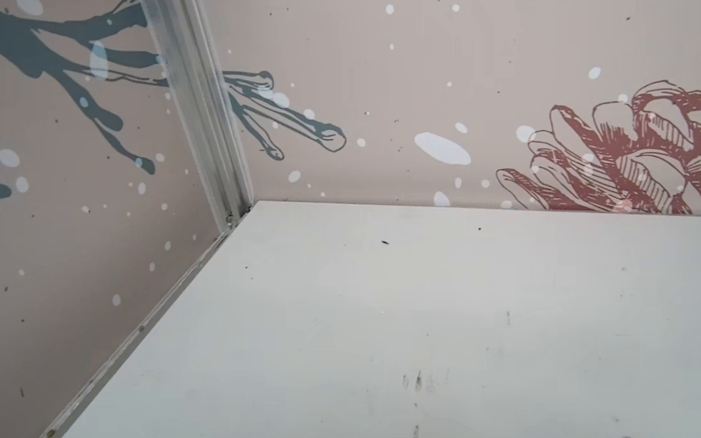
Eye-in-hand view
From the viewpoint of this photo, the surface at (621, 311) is 12.7in away.
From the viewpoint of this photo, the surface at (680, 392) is 10.5in away.
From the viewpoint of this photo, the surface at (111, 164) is 17.2in away.
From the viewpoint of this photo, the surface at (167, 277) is 20.1in away.
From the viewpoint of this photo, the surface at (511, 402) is 11.1in away.
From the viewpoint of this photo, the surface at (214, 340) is 14.7in away.
